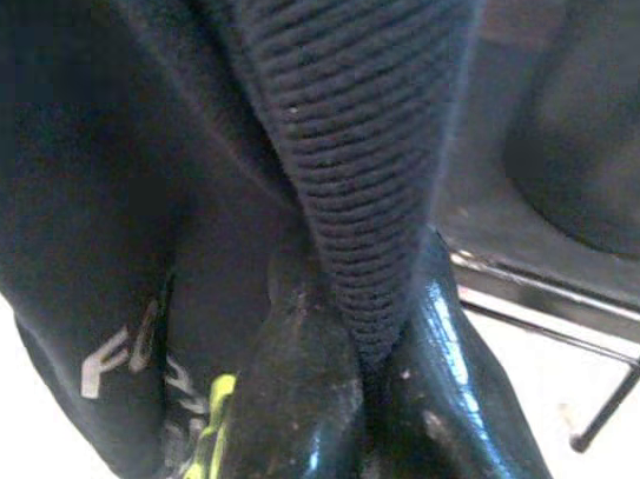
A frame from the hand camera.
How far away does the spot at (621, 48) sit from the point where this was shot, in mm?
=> about 340 mm
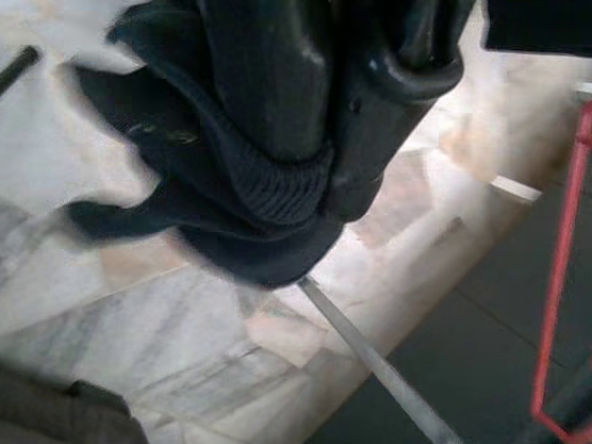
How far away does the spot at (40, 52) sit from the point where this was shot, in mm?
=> about 647 mm
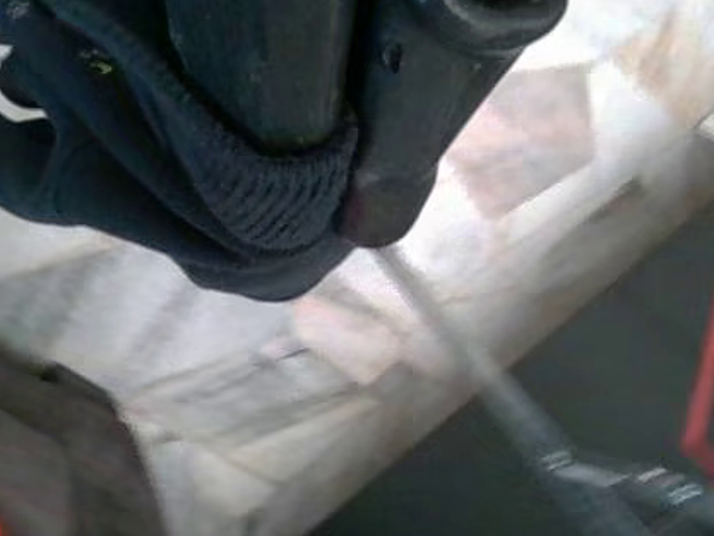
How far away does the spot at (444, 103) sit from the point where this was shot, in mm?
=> about 67 mm
